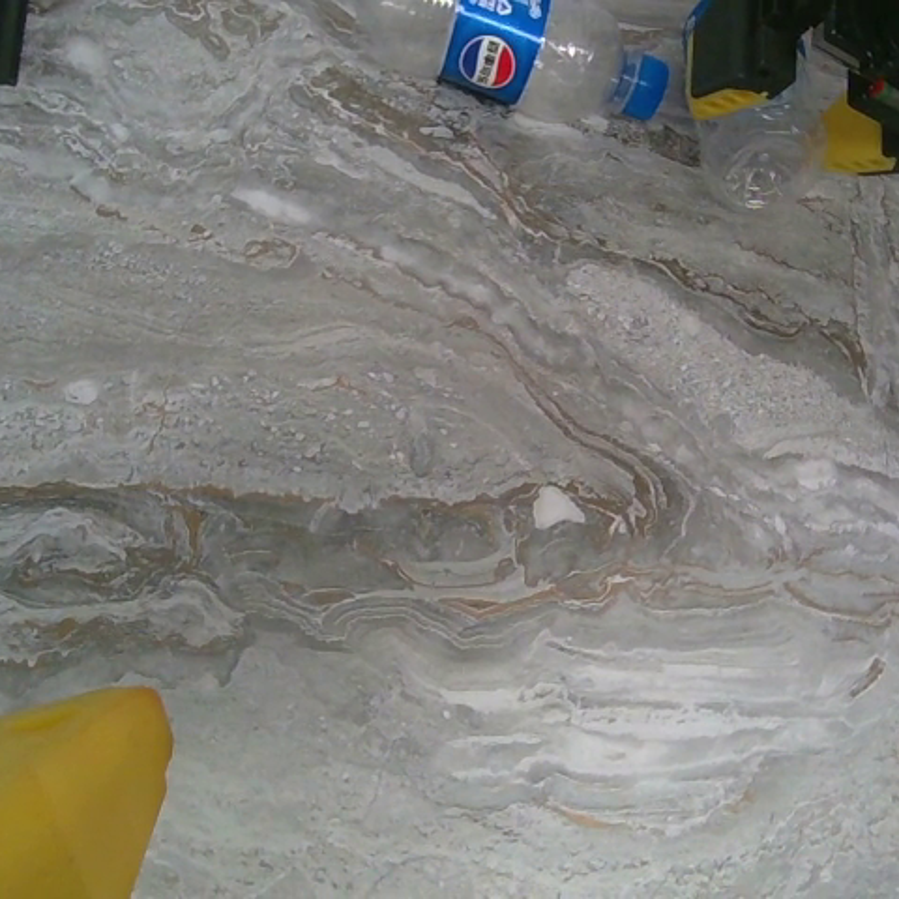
**Would a 200 mm forward shift leave the gripper's fingertips beyond the bottle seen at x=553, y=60?
[1] No [2] Yes**
1

**Which direction should the gripper move sideways to line up with the blue wrap-around label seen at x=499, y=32?
[1] right [2] left**
2

**what's the camera-frame offset from the blue wrap-around label seen at x=499, y=32 to the bottle seen at x=553, y=60 (left/right, up/down, forward/back)?
[1] 26 mm to the right; 7 mm down; 12 mm forward [2] 26 mm to the left; 7 mm down; 12 mm forward**
1

